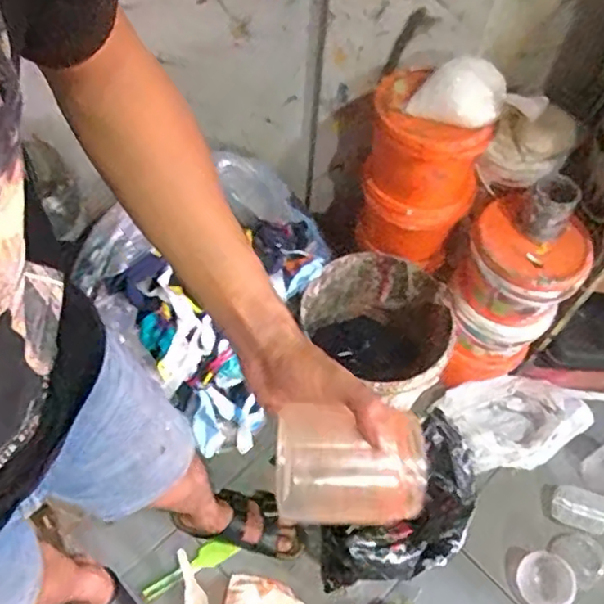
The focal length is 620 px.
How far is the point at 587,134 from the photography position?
1.17 meters

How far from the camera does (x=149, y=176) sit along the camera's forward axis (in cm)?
46.2

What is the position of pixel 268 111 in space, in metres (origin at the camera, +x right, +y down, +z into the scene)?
(-0.075, -0.428, 1.388)

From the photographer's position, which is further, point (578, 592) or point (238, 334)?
point (578, 592)

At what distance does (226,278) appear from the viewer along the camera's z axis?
47.3 centimetres

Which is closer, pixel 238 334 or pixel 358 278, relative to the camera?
pixel 238 334

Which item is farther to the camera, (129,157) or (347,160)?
(347,160)

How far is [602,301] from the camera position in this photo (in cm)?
132.4

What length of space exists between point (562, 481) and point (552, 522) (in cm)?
10.3

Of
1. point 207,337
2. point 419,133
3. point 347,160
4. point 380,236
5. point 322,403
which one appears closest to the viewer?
point 322,403

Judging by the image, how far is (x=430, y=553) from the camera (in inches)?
46.93

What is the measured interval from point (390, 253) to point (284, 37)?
48.1 cm

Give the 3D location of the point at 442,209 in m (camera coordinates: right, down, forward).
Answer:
(0.255, -0.167, 1.121)

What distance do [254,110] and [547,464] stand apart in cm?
105.4

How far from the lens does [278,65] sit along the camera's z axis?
1.28 m

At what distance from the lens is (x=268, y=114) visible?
1.40 meters

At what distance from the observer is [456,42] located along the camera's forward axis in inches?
46.07

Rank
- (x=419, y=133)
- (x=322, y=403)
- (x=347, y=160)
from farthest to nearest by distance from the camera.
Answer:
(x=347, y=160) > (x=419, y=133) > (x=322, y=403)

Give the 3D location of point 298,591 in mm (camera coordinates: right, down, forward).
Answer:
(-8, 597, 1273)

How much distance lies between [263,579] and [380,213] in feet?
2.60

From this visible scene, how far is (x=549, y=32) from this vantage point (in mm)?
1156

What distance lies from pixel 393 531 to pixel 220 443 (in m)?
0.38

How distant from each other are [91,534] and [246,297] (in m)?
1.05
